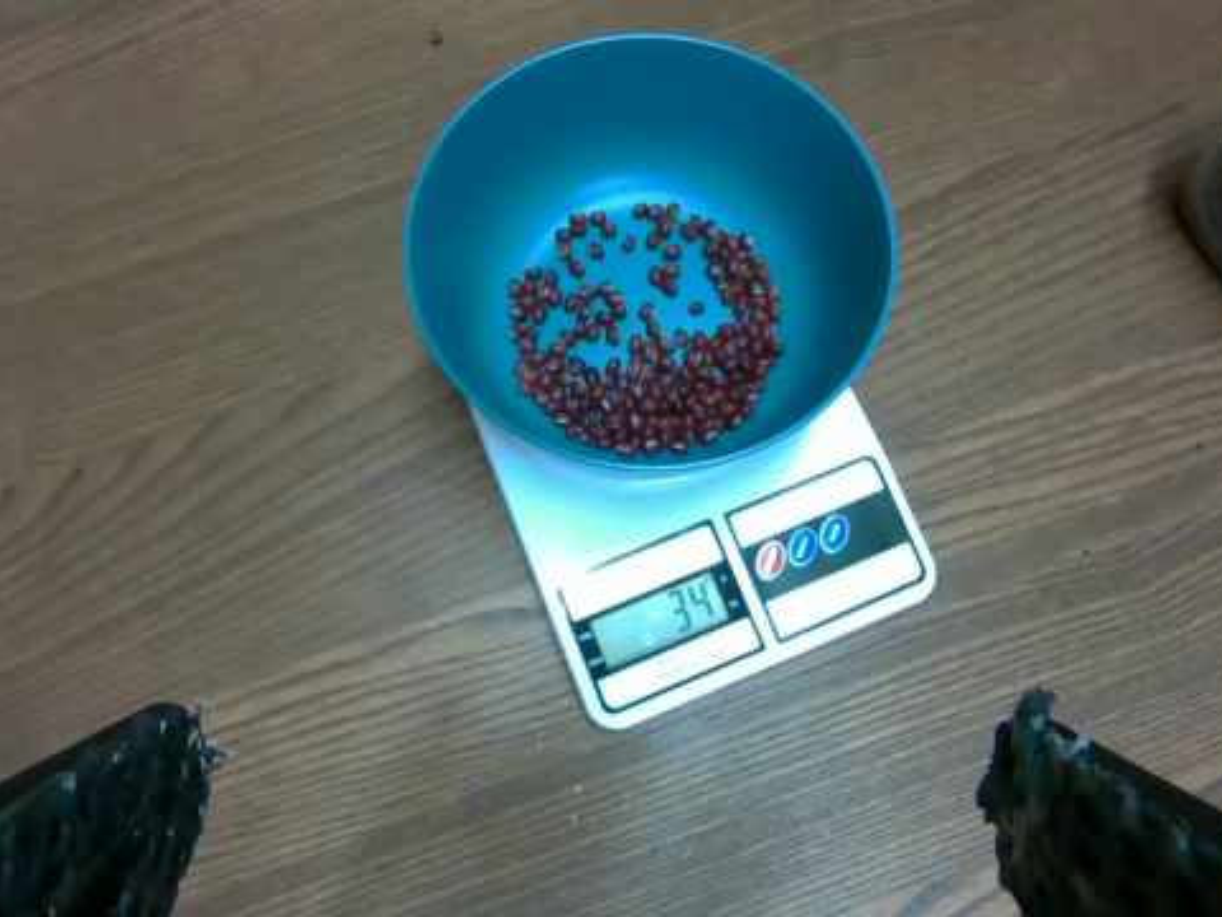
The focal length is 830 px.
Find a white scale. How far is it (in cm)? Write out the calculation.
Pixel: (711, 569)
Opposite edges: (535, 575), (877, 438)
Apparent size = sqrt((877 - 535)^2 + (575 - 438)^2) = 368 px
Physical size: about 15.2 cm
Distance = focal length * physical size / apparent size = 830 * 15.2 / 368 = 34.3 cm
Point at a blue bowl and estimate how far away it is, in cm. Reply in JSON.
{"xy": [660, 118], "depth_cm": 33.0}
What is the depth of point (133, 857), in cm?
8.4
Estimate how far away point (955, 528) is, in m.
0.36
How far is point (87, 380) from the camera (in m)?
0.38
